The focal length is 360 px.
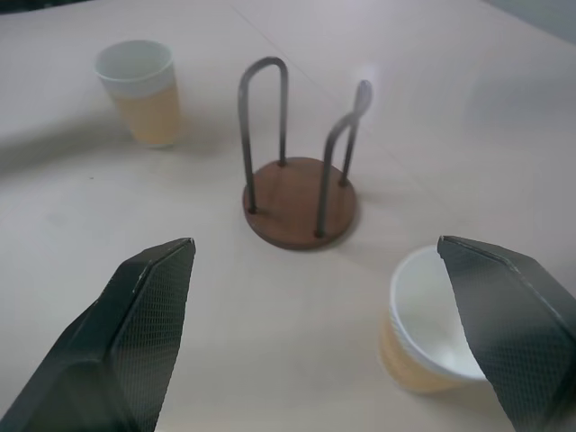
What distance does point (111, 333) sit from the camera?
6.0 centimetres

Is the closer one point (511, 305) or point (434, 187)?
point (511, 305)

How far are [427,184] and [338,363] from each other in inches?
7.56

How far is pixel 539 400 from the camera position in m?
0.07

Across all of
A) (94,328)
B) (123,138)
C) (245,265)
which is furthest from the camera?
(123,138)

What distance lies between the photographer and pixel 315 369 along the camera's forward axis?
0.24 meters

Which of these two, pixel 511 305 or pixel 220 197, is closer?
pixel 511 305

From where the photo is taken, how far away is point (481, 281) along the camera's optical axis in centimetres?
8.1

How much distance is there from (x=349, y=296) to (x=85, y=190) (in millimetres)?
264

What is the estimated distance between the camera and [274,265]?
28.9 centimetres

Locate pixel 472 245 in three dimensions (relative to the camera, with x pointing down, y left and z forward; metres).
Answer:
(0.007, -0.047, 0.088)

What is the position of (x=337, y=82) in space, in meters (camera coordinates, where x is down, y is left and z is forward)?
(-0.169, -0.066, 0.446)

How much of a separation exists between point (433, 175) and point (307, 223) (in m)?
0.14

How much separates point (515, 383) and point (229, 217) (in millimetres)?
267

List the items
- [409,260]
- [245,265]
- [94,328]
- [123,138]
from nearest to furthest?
[94,328] < [409,260] < [245,265] < [123,138]

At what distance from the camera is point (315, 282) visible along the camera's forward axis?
281mm

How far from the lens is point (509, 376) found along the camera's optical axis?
7.2cm

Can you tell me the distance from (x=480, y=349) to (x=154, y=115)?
34.5 cm

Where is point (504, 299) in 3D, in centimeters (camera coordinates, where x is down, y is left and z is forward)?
(1.7, -4.6, 7.4)

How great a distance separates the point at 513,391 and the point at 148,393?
0.238 ft

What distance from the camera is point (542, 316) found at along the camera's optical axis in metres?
0.06

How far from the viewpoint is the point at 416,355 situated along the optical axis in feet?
0.61

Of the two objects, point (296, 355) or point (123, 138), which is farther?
point (123, 138)
